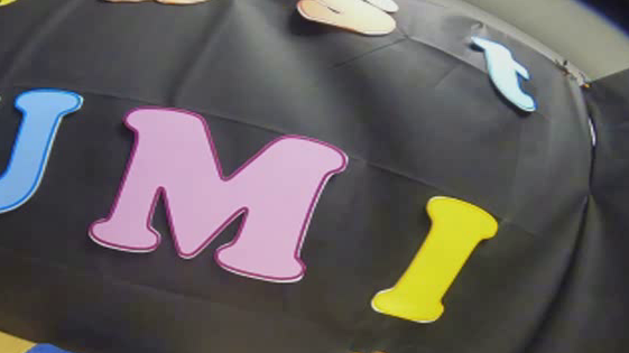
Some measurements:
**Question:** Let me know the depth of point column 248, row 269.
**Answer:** 56.6 cm.

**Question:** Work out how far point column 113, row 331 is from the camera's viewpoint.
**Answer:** 50.6 cm.

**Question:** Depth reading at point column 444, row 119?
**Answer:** 64.0 cm.

